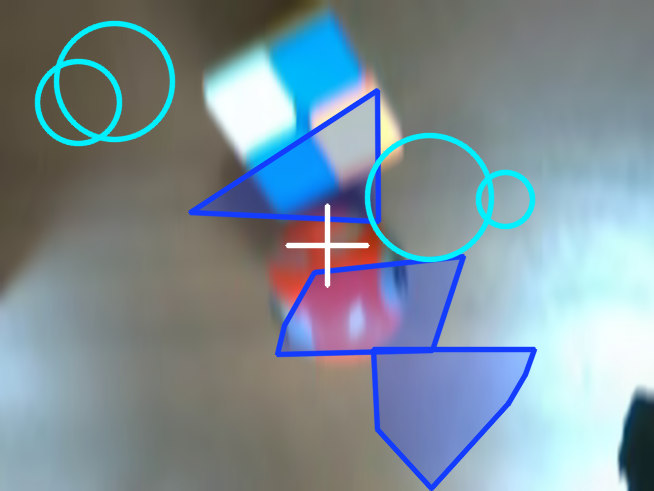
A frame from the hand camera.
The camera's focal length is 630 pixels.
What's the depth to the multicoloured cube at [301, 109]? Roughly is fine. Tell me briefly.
Estimated at 201 millimeters.

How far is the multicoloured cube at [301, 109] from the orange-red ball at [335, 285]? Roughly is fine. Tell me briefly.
I'd say 68 millimeters.

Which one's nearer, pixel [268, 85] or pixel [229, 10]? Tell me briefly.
Pixel [268, 85] is nearer.

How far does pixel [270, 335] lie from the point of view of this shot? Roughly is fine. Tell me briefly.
Roughly 311 millimeters from the viewpoint.

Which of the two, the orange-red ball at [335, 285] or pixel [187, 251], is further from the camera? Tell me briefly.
The more distant is pixel [187, 251].

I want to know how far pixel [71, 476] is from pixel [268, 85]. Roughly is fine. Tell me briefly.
roughly 283 millimeters

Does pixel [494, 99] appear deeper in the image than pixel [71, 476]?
No

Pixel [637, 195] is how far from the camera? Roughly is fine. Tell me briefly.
It's 270 millimeters away.

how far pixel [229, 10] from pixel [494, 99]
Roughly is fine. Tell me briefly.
Approximately 111 millimeters.

